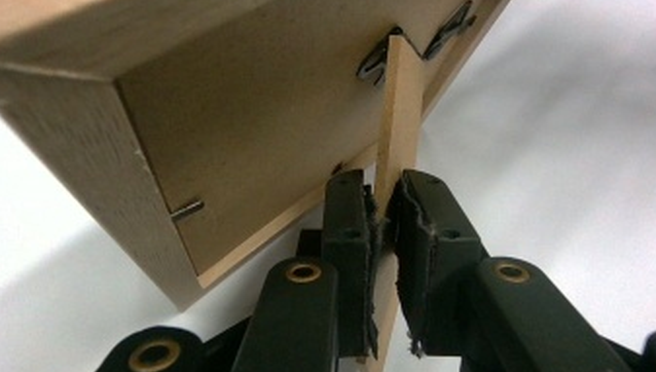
Q1. Find how much deeper point 618,117 is than point 224,326 in this image. Measure in mm.
A1. 59mm

Q2. Between point 224,326 and point 592,20, what's the distance (mm)?
A2. 247mm

Q3. Between point 71,273 and point 596,269, what's the distance (mm)?
A3. 182mm

Q4. How far does the camera sit from point 592,20 (mm)?
A4. 231mm

Q5. Please report the distance between the lens and point 516,98. Measure in mm.
A5. 194mm

Q6. Distance of point 71,273 from the lens (mm)?
A6. 140mm

Q7. What distance separates point 137,322 from point 516,98 (mm)?
A7. 180mm

